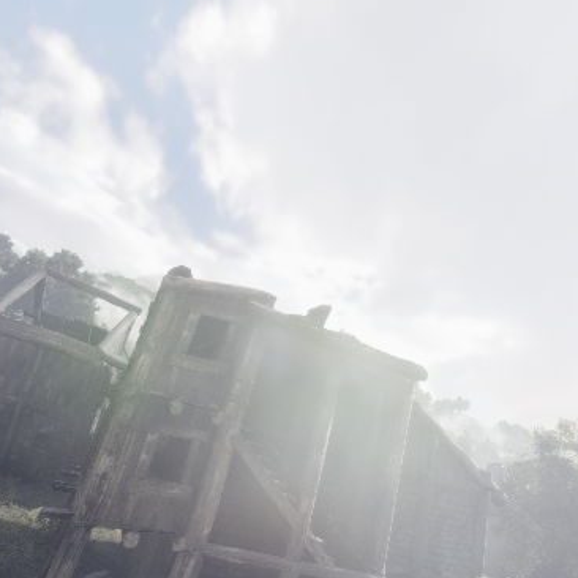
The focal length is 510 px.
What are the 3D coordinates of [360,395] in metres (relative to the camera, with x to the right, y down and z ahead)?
(2.27, 3.38, 15.18)

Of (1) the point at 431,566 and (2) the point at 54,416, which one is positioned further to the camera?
(2) the point at 54,416

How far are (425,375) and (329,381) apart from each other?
281 cm

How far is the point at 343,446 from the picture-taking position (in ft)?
47.8

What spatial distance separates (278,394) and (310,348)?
2.49 metres

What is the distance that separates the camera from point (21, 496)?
20.4 metres

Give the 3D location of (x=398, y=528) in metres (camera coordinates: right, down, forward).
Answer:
(3.40, 7.48, 14.52)

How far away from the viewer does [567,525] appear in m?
21.8

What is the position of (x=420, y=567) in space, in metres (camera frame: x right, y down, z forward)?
(4.07, 8.69, 14.24)

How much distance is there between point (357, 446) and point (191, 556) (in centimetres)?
601

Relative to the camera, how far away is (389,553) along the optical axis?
559 inches

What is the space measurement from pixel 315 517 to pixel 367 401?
12.3 ft

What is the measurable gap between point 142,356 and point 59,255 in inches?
2548

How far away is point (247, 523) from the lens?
13199 mm

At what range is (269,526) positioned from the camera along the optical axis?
13246 mm

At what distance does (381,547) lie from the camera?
11931 millimetres

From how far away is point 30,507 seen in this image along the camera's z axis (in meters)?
19.7

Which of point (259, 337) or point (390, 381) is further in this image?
point (390, 381)

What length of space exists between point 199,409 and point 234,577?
16.2 ft

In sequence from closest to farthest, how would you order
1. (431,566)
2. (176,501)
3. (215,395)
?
1. (176,501)
2. (215,395)
3. (431,566)

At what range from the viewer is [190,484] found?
11191mm

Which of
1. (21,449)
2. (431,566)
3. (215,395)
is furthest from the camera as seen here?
(21,449)
